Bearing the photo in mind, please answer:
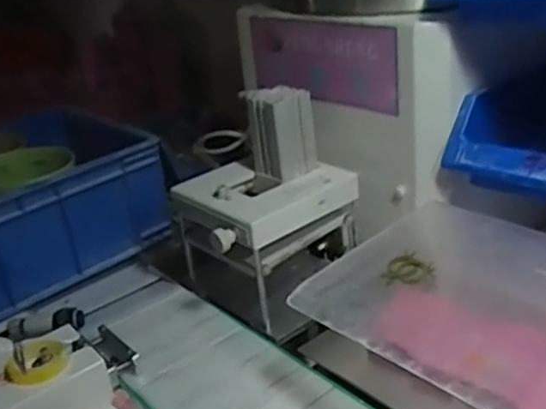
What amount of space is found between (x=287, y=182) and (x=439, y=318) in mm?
225

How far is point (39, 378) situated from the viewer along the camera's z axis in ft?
1.585

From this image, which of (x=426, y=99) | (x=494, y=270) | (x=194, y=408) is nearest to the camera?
(x=494, y=270)

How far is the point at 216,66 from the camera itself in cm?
129.4

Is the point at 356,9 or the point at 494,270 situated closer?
the point at 494,270

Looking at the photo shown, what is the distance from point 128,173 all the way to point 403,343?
0.397m

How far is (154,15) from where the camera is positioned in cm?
118.3

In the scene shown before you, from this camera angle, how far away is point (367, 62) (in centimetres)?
57.3

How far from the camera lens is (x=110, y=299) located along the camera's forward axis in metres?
0.670

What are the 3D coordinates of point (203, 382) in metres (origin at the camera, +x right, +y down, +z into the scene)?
(-0.056, 0.144, 0.516)

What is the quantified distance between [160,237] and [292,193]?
0.749 feet

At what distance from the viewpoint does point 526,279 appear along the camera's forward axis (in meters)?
0.427

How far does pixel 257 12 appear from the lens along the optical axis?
26.40 inches

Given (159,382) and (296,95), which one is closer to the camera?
(159,382)

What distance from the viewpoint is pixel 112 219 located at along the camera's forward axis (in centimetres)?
70.1

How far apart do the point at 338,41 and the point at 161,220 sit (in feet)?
0.998

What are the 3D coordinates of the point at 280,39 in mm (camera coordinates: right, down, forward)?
(7, -166, 648)

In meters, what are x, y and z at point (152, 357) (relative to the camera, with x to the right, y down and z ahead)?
(-0.103, 0.131, 0.545)

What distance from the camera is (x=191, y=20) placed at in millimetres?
1245

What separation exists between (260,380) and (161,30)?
0.852 meters

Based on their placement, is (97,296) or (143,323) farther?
(97,296)

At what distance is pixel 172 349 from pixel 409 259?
0.740ft

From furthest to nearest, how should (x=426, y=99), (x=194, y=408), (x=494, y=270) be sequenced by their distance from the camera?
(x=426, y=99) > (x=194, y=408) > (x=494, y=270)
